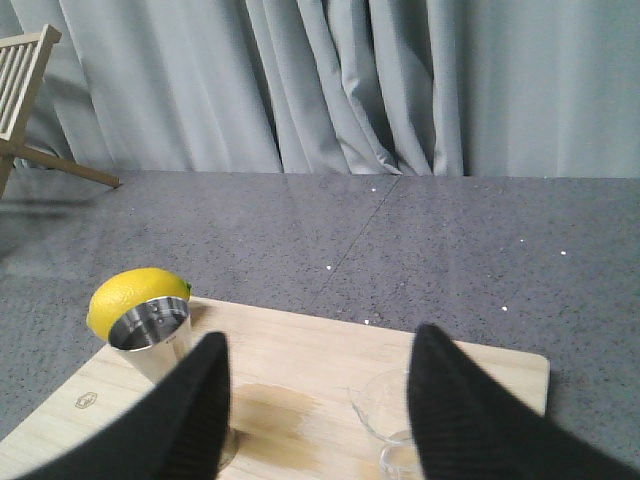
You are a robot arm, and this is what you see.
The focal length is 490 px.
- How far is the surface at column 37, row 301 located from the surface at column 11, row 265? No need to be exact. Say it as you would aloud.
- six inches
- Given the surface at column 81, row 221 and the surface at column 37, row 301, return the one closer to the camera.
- the surface at column 37, row 301
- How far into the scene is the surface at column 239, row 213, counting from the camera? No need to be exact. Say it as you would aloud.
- twenty-seven inches
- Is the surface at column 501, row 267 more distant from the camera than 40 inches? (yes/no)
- no
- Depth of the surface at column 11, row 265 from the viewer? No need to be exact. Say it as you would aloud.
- twenty-seven inches
